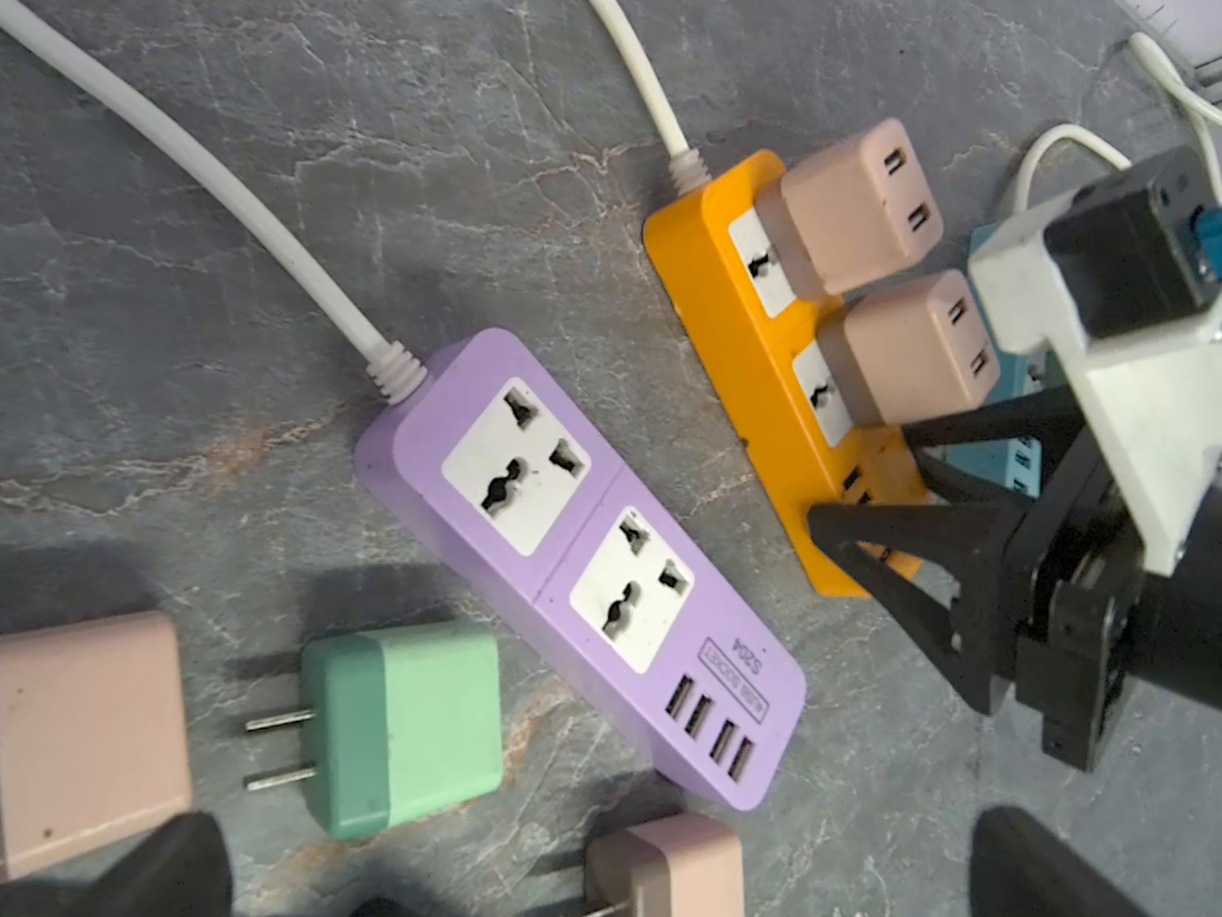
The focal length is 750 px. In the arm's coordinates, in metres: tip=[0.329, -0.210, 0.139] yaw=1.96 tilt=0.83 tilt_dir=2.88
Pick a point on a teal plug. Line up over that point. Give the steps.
Teal plug: pixel (401, 694)
Going straight down, the gripper lands at: (335, 724)
Gap right in the image ~ 0.016 m
Gap up in the image ~ 0.005 m
Image right, in the arm's axes = (cos(yaw), sin(yaw)) = (cos(1.96), sin(1.96)) = (-0.379, 0.925)
Image up, in the arm's axes = (-sin(yaw), cos(yaw)) = (-0.925, -0.379)
Move = gap right * image right + gap up * image up = 0.016 * (-0.379, 0.925) + 0.005 * (-0.925, -0.379) = (-0.011, 0.013) m
Goal = tip + move = (0.329, -0.210) + (-0.011, 0.013) = (0.318, -0.197) m
Length of the move = sqrt((-0.011)**2 + 0.013**2) = 0.017 m
Lined up already (within 0.02 m)? 0.017 < 0.02, so yes
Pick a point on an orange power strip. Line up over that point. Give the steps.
Orange power strip: pixel (750, 332)
Going straight down, the gripper lands at: (335, 724)
Gap right in the image ~ 0.134 m
Gap up in the image ~ 0.107 m
Image right, in the arm's axes = (cos(yaw), sin(yaw)) = (cos(1.96), sin(1.96)) = (-0.379, 0.925)
Image up, in the arm's axes = (-sin(yaw), cos(yaw)) = (-0.925, -0.379)
Move = gap right * image right + gap up * image up = 0.134 * (-0.379, 0.925) + 0.107 * (-0.925, -0.379) = (-0.150, 0.083) m
Goal = tip + move = (0.329, -0.210) + (-0.150, 0.083) = (0.179, -0.127) m
Length of the move = sqrt((-0.150)**2 + 0.083**2) = 0.171 m
Lined up already (within 0.02 m)? 0.171 >= 0.02, so no
